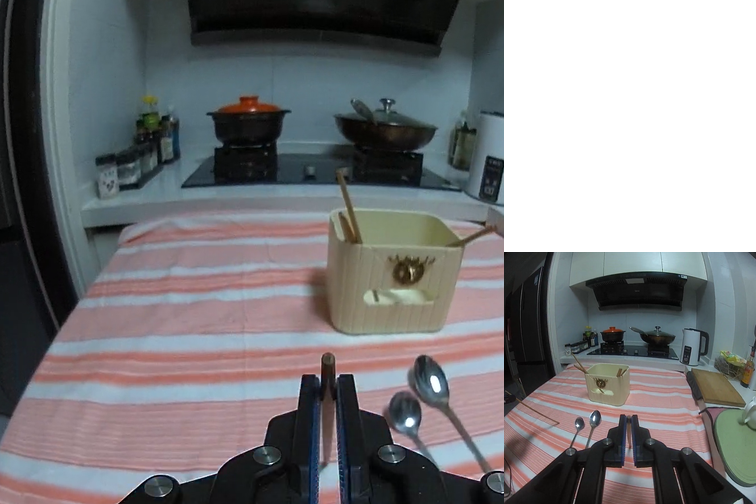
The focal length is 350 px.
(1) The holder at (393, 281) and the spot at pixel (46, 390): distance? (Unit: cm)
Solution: 44.8
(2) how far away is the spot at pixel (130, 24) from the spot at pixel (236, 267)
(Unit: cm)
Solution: 97.7
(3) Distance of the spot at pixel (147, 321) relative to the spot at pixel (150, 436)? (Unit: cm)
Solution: 19.6
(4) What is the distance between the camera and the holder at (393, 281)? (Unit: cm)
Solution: 38.6
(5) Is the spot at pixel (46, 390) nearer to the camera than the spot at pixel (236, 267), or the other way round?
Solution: spot at pixel (46, 390)
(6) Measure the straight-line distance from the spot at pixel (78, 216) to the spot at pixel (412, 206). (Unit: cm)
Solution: 81.5
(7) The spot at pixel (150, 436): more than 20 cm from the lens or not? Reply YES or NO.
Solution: YES
